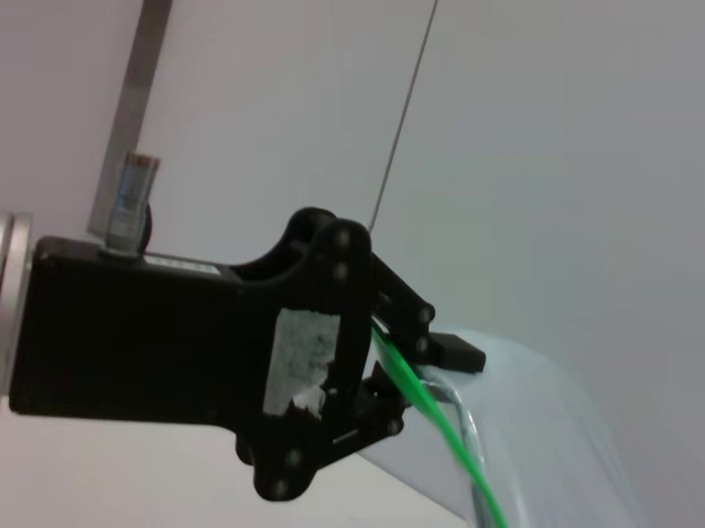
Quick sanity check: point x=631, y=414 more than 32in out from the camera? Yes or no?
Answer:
No.
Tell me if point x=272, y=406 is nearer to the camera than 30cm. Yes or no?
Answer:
Yes.
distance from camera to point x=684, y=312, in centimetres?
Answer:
Approximately 42.2cm.
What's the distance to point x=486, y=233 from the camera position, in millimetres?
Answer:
Approximately 517mm.
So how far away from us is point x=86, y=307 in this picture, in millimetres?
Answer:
Approximately 140mm.
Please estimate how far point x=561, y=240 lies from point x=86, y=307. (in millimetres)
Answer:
Approximately 393mm.
